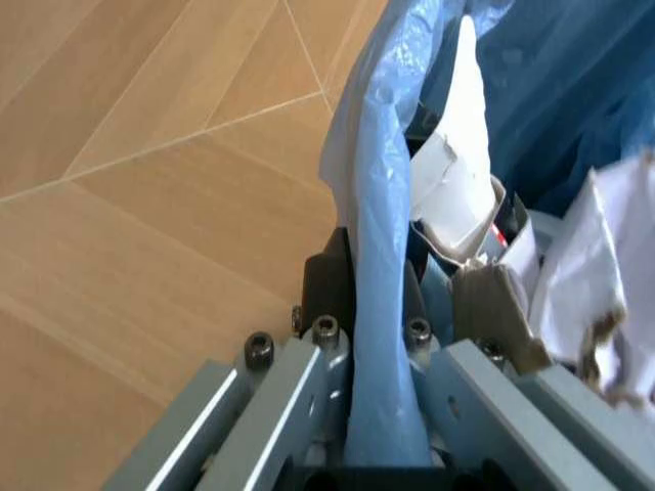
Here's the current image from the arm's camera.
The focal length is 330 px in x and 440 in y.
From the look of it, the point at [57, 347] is 38 cm from the camera.
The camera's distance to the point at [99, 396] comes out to 35 cm.
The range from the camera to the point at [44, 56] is 52 cm.
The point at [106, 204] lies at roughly 45 cm from the camera.
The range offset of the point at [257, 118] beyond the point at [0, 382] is 16 cm.
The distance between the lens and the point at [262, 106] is 53 cm.
